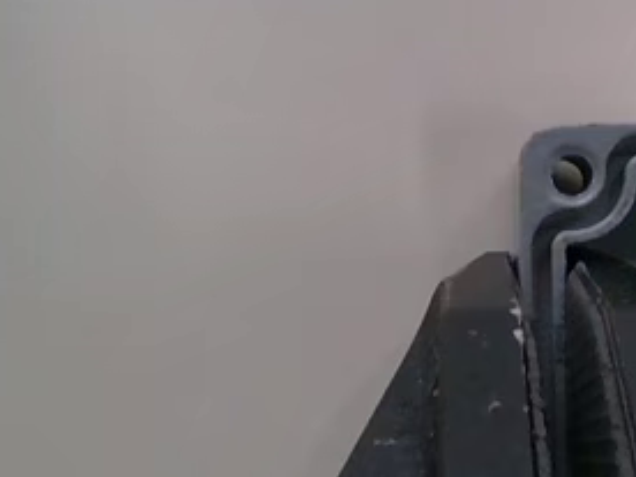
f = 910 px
Question: Pixel (x=312, y=70) or pixel (x=611, y=277), which one's closer?
Answer: pixel (x=611, y=277)

Question: Roughly how far is pixel (x=611, y=277) from pixel (x=312, y=70) in the actual scene? Round it.
Answer: 2 inches

Question: From the camera, how far is pixel (x=420, y=88)? Round it.
Answer: 4 inches

Question: What's the camera depth reading for pixel (x=432, y=374)? Round it.
Answer: 3 inches

Question: distance from camera to pixel (x=563, y=79)? Round it.
Answer: 4 inches

Question: Please report the distance between the lens and pixel (x=362, y=279). Round it.
Answer: 4 inches

